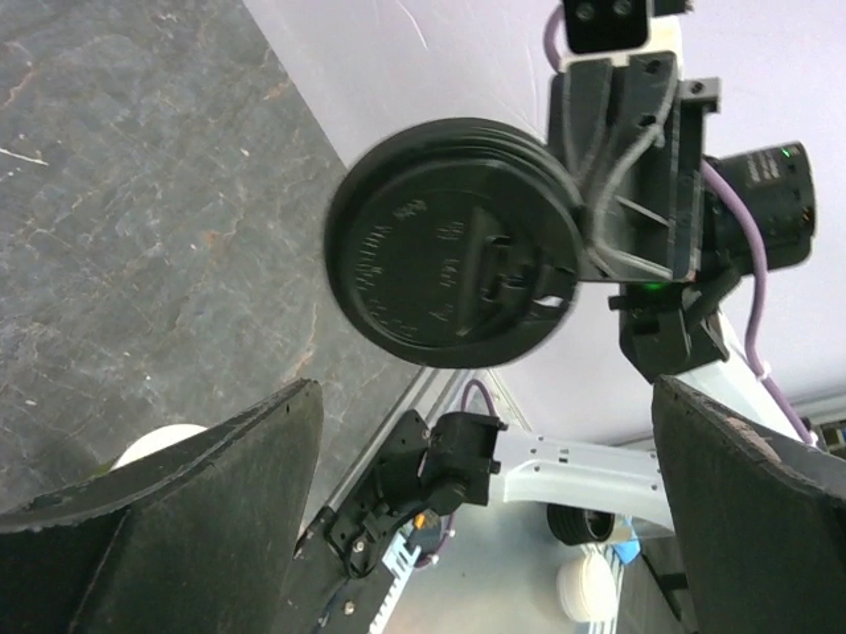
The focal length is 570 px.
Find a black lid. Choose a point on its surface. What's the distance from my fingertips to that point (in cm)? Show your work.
Where the fingertips would meet: pixel (484, 390), depth ≈ 14.9 cm
Black lid: pixel (452, 238), depth ≈ 17.9 cm
Ahead = object depth − fingertip depth = 17.9 − 14.9 = 3.0 cm
Right of the fingertips ≈ -1.0 cm
Down from the fingertips ≈ -4.4 cm
Total distance = √(ahead² + right² + down²) = √(3.0² + (-1.0)² + (-4.4)²) = 5.4 cm
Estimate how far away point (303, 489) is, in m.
0.132
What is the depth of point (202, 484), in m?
0.087
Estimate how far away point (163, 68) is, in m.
0.554
